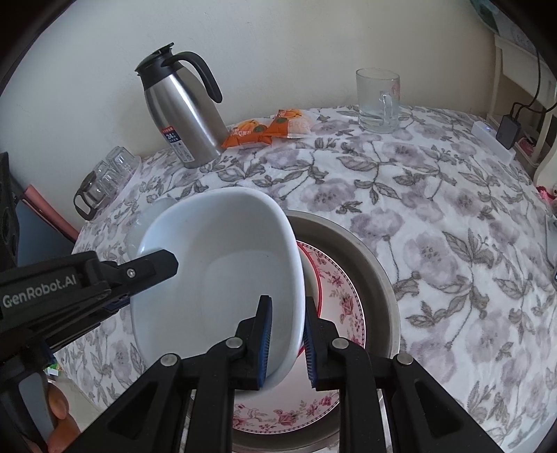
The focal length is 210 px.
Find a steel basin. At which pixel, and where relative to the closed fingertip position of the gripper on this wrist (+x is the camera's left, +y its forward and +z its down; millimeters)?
(376,278), offset (-74, 30, -10)

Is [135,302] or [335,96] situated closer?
[135,302]

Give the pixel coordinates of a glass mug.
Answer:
[377,101]

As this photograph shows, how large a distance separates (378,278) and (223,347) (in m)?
0.131

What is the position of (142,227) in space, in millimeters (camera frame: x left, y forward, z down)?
(232, 301, -30)

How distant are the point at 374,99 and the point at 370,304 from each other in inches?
12.89

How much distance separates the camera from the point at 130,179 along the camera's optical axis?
0.480 metres

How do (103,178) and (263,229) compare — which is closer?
(263,229)

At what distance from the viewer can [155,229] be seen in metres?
0.120

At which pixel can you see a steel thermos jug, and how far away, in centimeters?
(188, 115), 31.7 centimeters

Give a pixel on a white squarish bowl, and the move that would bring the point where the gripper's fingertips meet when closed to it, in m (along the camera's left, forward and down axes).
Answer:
(216, 251), offset (0.049, 0.020, -0.033)

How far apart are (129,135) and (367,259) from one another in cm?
75.3

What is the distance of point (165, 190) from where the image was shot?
1.334ft

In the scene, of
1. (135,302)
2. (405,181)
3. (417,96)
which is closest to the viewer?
(135,302)

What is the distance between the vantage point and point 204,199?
119 mm

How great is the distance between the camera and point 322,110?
40.5 cm

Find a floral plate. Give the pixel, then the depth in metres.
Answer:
[341,299], 0.173 metres

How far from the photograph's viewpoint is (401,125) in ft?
1.067

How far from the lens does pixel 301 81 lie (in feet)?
1.275

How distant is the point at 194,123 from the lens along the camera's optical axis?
0.334 m

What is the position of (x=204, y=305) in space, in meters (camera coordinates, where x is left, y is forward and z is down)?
(0.056, 0.143, 0.043)

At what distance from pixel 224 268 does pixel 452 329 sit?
0.764ft
